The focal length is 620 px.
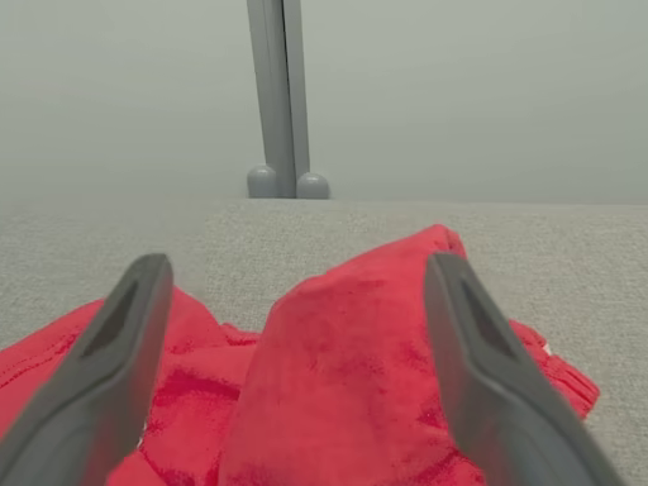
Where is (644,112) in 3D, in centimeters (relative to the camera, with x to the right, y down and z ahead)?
(33.5, -13.8, 66.5)

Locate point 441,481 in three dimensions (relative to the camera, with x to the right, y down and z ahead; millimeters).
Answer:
(28, 58, 157)

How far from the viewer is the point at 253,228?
0.41 m

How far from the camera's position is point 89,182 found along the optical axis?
823mm

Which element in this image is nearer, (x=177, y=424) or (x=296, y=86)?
(x=177, y=424)

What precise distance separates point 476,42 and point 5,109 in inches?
23.13

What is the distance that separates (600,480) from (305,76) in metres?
0.67

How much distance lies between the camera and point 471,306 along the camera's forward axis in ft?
0.31

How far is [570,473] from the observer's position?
69 millimetres

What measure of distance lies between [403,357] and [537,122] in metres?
0.58

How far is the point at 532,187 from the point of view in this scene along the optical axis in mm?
732

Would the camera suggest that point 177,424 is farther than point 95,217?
No

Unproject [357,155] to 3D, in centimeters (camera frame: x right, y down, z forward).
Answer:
(3.9, -10.5, 74.2)

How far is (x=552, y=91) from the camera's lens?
2.189 ft

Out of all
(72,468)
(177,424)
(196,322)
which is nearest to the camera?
(72,468)

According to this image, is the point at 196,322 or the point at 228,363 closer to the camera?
the point at 228,363

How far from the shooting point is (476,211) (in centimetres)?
43.4

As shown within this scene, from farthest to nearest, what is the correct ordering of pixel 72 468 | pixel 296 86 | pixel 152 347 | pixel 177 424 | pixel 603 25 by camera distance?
pixel 296 86 → pixel 603 25 → pixel 177 424 → pixel 152 347 → pixel 72 468

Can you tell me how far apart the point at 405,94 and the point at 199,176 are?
28.8 cm

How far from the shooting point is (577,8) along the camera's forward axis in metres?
0.62

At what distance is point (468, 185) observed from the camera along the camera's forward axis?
0.74 meters

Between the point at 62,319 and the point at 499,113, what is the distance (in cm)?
53.4

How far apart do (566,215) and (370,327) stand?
0.28 metres
